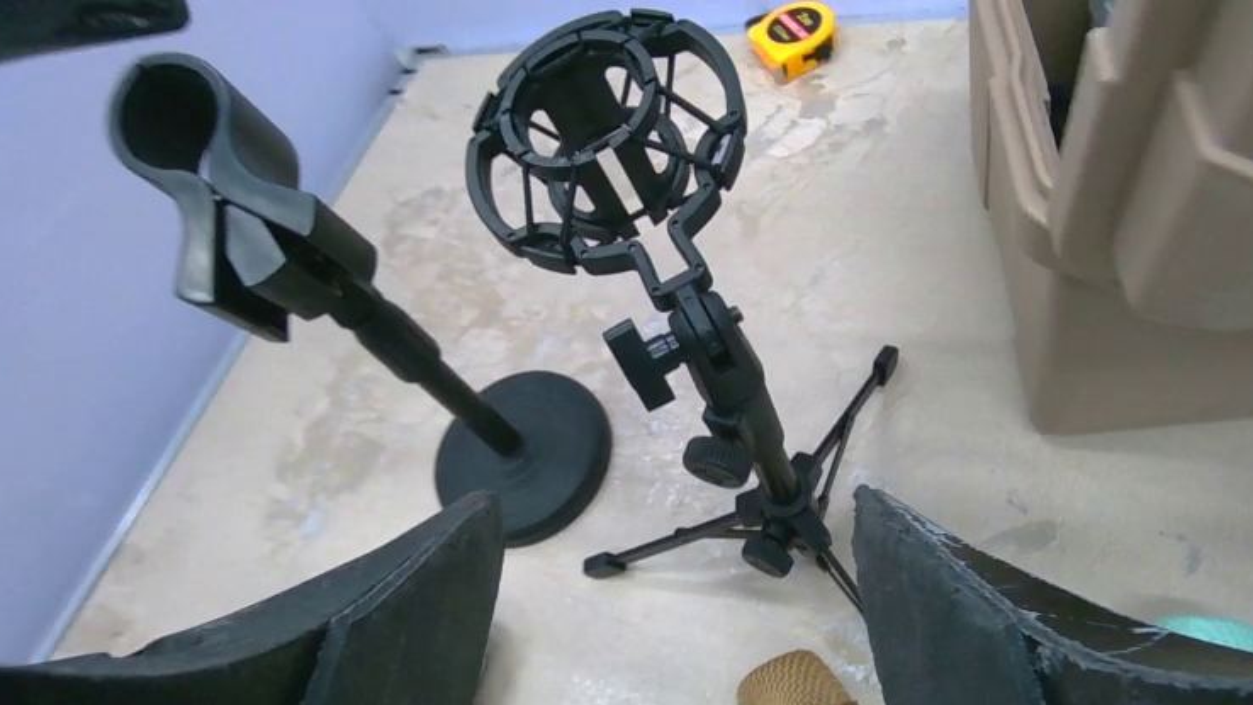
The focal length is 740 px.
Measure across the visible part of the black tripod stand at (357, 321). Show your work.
Actual span ≈ 26.1 cm
Opposite edges: (112, 110), (579, 512)
Apparent span = √((579 - 112)² + (512 - 110)²) = 616 px
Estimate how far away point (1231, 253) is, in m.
0.137
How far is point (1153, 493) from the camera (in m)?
0.328
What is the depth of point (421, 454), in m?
0.467
